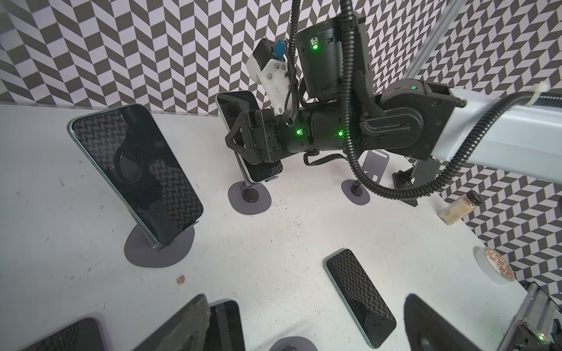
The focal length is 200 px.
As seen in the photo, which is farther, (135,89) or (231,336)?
(135,89)

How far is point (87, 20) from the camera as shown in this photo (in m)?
0.339

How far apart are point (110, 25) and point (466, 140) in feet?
1.870

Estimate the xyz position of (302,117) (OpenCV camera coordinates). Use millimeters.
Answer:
(-1, -90, 249)

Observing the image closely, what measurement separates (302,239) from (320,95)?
10.10 inches

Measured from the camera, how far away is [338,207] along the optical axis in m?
0.478

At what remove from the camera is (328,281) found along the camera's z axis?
0.353m

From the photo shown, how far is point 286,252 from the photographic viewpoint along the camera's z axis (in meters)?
0.358

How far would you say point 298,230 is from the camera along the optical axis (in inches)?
15.63

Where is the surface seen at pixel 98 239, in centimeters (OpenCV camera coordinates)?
(-28.4, 6.1, 27.0)

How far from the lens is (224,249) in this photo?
1.059 ft

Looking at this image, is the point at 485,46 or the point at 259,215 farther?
the point at 485,46

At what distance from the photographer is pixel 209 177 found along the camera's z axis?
399 millimetres

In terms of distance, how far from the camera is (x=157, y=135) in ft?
0.778

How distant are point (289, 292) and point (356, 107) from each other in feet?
0.892

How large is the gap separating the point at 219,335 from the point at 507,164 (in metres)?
0.357

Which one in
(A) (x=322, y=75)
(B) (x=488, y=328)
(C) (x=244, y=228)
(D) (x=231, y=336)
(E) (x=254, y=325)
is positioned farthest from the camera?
(B) (x=488, y=328)

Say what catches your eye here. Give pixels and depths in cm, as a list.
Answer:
- tape roll [498, 268]: 55.3 cm
- phone [235, 106]: 33.6 cm
- spice jar [457, 208]: 56.7 cm
